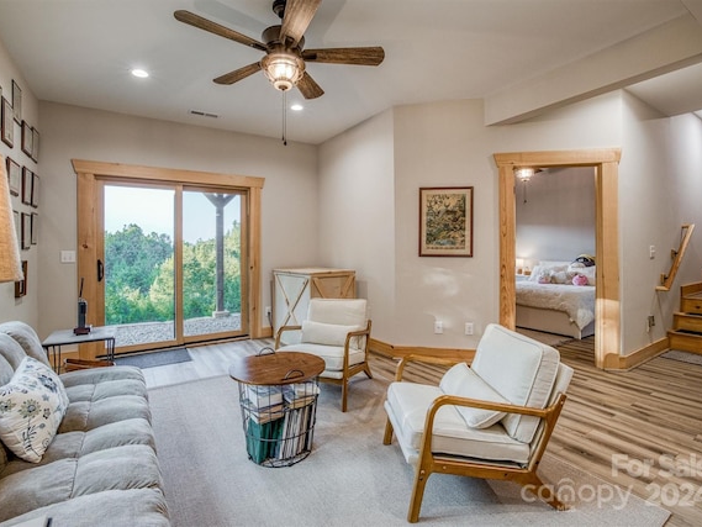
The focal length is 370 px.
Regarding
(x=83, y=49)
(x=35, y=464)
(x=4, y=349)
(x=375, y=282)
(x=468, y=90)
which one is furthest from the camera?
(x=375, y=282)

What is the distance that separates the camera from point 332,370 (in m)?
3.04

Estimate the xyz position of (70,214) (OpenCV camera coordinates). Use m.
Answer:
(-3.11, -0.55, 4.01)

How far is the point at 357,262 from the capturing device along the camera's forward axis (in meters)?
4.86

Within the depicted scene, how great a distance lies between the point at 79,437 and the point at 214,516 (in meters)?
0.73

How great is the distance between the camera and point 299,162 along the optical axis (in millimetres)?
5533

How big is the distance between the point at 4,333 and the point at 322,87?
316 centimetres

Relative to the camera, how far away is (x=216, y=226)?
5.01 metres

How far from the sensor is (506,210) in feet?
13.1

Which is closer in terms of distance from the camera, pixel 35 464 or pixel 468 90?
pixel 35 464

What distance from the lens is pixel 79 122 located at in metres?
4.04

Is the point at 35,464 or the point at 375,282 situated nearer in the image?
the point at 35,464

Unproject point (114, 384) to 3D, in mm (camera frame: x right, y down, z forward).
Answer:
(-1432, 731, 2192)

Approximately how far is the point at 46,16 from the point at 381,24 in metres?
2.35

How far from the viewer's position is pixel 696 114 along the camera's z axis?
16.7 feet

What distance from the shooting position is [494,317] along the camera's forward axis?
4038mm

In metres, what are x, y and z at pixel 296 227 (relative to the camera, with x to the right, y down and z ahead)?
(-0.82, -0.54, 5.51)

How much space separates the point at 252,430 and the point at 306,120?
145 inches

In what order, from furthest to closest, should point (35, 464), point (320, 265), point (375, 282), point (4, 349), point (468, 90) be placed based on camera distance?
point (320, 265) > point (375, 282) > point (468, 90) > point (4, 349) > point (35, 464)

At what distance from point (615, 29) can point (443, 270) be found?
97.7 inches

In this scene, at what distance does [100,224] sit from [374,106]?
11.4 feet

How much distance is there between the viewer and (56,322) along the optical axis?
3.94m

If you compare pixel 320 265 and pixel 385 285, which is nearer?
pixel 385 285
